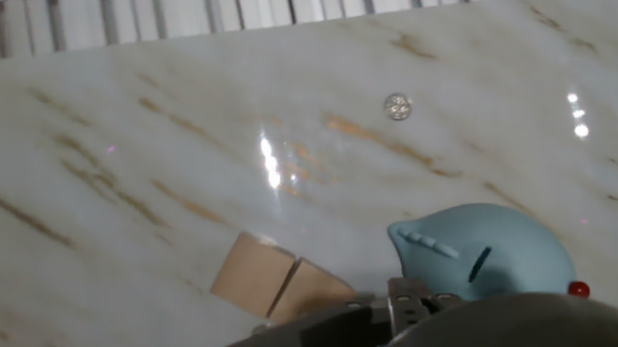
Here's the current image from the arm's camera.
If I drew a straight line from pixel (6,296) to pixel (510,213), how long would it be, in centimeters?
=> The distance is about 40.2 cm.
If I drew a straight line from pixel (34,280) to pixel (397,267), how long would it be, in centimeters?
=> The distance is about 30.2 cm.
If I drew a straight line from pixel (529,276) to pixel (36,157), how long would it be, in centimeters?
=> The distance is about 39.2 cm.
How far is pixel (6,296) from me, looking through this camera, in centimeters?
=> 39.8 cm.
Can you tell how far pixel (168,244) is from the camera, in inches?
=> Looks like 15.9 in.
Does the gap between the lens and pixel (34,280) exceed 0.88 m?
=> no
